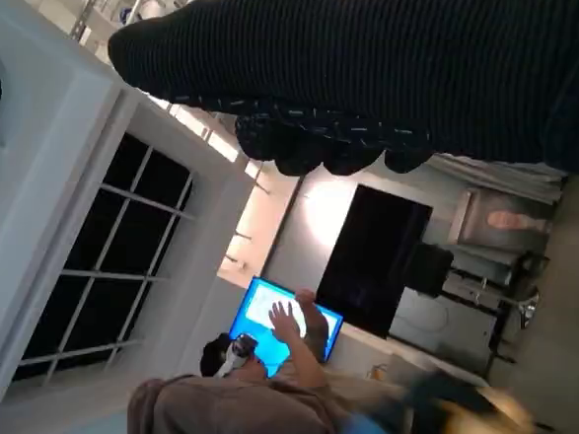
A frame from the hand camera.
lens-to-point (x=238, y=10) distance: 7.4 cm
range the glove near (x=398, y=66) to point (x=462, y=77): 1.0 cm
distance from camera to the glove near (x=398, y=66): 6.4 cm
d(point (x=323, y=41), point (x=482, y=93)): 2.8 cm
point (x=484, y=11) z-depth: 5.8 cm
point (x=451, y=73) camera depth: 6.2 cm
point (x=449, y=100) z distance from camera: 6.3 cm
